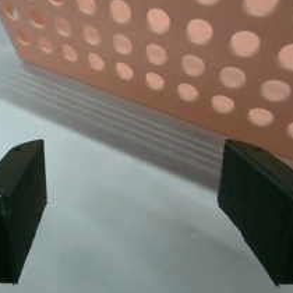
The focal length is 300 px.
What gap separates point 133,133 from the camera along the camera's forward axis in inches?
5.87

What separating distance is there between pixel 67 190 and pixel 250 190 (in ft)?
0.253

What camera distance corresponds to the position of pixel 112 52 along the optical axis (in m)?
0.129

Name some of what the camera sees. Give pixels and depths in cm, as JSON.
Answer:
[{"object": "salmon perforated basket", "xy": [230, 50], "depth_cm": 10.5}]

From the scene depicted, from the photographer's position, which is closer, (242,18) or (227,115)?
(242,18)

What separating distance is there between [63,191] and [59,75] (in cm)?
7.1

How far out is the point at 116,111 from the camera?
0.156m

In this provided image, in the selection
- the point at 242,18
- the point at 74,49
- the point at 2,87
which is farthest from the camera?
the point at 2,87

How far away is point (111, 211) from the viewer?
127mm

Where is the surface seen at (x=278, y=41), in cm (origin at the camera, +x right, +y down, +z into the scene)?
(3.9, -3.1, 9.5)

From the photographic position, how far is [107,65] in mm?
137

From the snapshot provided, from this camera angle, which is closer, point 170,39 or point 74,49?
point 170,39

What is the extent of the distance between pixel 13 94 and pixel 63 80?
29mm

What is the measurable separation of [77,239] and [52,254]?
0.011 metres

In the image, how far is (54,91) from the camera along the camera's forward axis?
161 mm

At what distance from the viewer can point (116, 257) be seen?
4.63 inches

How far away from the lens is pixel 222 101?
126mm

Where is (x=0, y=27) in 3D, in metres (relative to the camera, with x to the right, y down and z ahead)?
(-0.097, -0.080, 0.189)
